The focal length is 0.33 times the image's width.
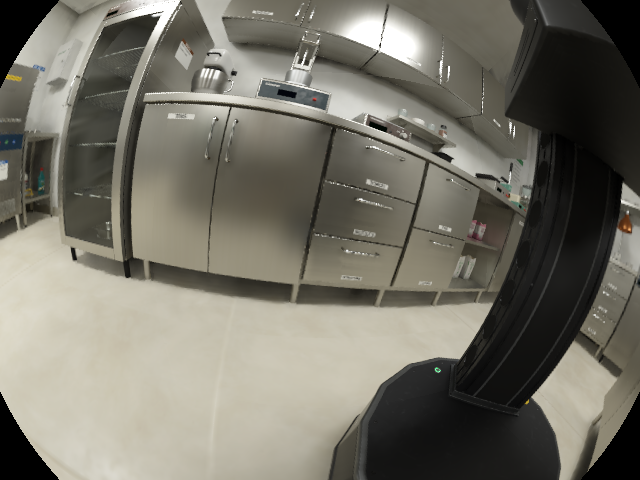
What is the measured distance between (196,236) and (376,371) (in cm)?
91.7

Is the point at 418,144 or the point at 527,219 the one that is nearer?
the point at 527,219

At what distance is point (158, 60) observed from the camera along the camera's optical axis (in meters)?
0.53

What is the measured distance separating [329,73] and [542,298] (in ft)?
5.68

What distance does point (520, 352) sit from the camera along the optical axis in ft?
0.85

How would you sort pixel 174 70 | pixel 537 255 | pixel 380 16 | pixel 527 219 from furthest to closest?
pixel 380 16, pixel 174 70, pixel 527 219, pixel 537 255

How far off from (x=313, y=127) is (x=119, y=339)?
1.11 meters

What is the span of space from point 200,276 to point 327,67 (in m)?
1.67

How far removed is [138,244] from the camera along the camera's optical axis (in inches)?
29.23

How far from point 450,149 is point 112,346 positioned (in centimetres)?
262.3

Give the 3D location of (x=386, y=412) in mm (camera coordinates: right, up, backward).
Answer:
(130, -336, -306)

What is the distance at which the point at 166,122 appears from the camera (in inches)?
24.49

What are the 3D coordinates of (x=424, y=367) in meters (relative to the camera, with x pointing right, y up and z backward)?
(0.271, -0.331, -0.439)

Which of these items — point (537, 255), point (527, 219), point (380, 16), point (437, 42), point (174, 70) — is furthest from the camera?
point (437, 42)

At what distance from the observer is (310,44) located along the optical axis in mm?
754

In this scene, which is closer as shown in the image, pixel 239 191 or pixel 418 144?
pixel 239 191

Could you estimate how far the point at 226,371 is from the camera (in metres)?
0.56

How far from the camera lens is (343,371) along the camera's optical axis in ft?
2.24

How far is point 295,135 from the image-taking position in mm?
765

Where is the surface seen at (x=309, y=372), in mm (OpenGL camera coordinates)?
(-37, -467, -652)

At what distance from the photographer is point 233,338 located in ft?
2.35

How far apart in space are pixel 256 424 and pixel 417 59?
2.06m

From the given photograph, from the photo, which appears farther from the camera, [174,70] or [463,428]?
[174,70]
